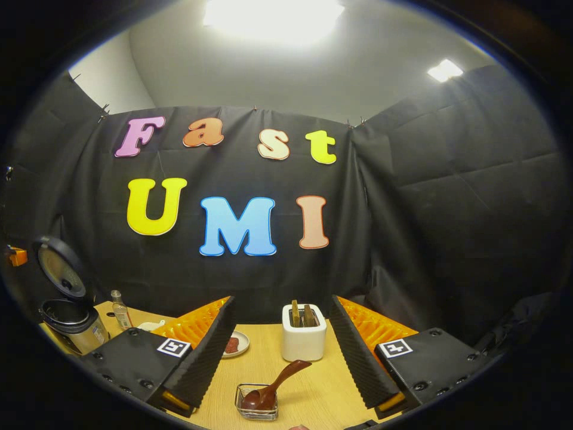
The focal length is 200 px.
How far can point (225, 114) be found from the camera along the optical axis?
1.092m

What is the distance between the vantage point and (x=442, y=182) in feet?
2.127

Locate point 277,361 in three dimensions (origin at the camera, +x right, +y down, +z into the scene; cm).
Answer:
(-2.6, 50.6, 42.7)

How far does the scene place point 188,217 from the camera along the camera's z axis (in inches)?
34.20

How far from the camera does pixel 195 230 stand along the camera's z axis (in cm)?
87.0

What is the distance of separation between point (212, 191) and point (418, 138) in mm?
1148

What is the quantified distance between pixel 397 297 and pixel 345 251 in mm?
424

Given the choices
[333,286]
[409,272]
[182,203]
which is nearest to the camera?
[409,272]

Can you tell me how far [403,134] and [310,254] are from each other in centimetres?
97.2

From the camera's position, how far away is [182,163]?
91.8cm

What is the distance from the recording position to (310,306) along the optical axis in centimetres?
56.3

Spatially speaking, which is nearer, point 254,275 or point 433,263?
point 433,263

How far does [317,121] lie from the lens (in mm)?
1322

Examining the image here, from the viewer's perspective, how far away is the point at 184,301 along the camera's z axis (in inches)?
30.51

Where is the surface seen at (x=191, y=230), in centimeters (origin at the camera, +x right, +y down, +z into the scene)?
(-46.1, 8.6, 86.3)

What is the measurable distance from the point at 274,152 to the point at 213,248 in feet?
2.332

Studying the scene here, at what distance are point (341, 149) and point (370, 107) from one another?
97.1 cm

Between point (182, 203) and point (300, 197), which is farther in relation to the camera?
point (300, 197)

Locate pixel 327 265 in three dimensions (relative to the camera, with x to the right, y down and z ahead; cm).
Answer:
(22.7, 31.6, 102.2)

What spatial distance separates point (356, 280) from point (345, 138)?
1.153 m

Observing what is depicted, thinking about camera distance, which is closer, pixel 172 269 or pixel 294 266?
pixel 172 269

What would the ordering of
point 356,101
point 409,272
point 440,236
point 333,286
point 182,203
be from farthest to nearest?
point 356,101 → point 333,286 → point 182,203 → point 409,272 → point 440,236

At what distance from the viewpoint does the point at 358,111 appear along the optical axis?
1640 millimetres
